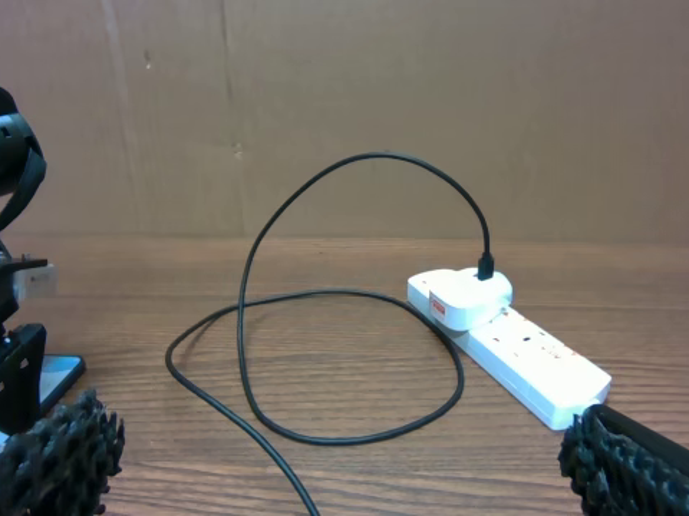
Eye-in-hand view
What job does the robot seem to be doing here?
Possibly handling a plug or cable at a power strip.
how far is pixel column 617, row 96 from the socket seen at column 528, row 351 in real life
(Unit: metres) Answer in JSON.
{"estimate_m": 0.365}
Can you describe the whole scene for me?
A white power strip with a white plug adapter on it sits on a brown wood-grain surface, and a black cable loops from the adapter across the surface. Black textured gripper fingers show at the lower corners, and some black equipment stands at the left edge. A plain tan panel fills the background.
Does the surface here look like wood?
Yes, it has a wood grain.
